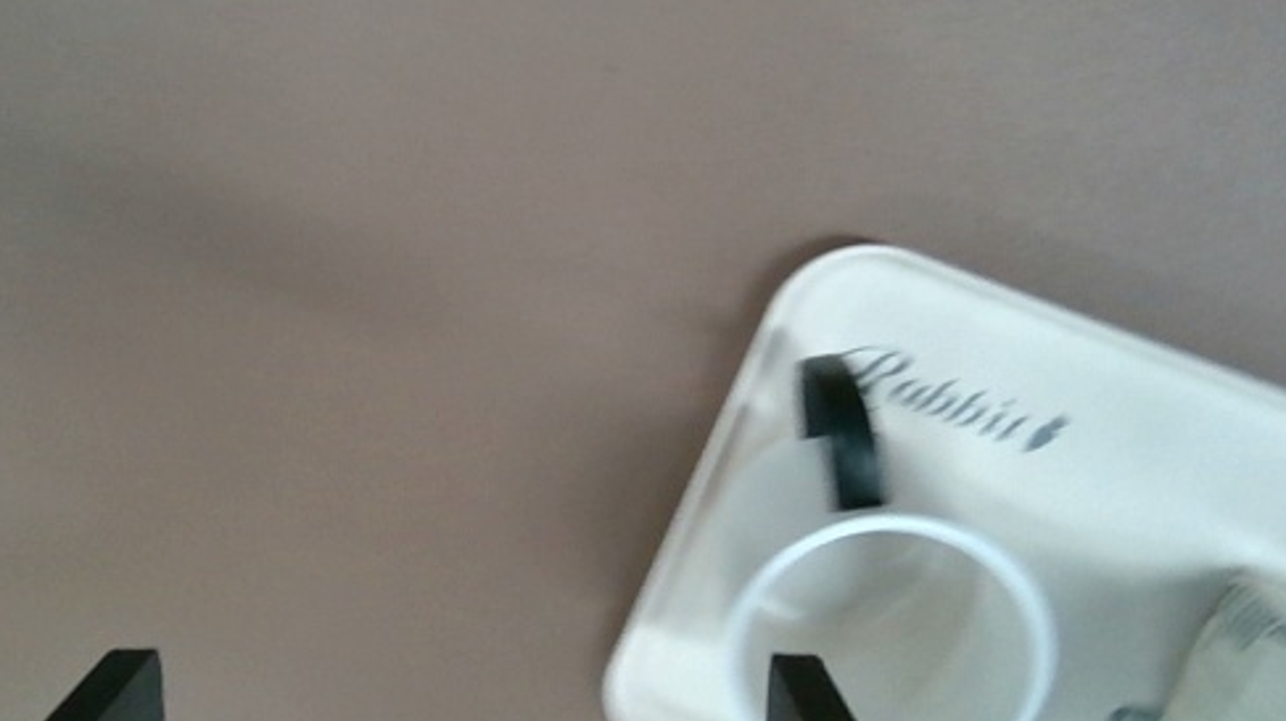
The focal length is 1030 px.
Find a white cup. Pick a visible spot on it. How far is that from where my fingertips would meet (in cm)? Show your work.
Where the fingertips would meet: at (464, 709), depth ≈ 16.4 cm
White cup: at (928, 627), depth ≈ 36.7 cm
Ahead = object depth - fingertip depth = 36.7 - 16.4 = 20.3 cm
Right of the fingertips ≈ 15.4 cm
Down from the fingertips ≈ 4.8 cm
Straight-line distance = √(ahead² + right² + down²) = √(20.3² + 15.4² + 4.8²) = 25.9 cm
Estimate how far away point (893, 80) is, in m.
0.339
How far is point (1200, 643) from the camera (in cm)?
37.9
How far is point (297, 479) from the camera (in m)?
0.400
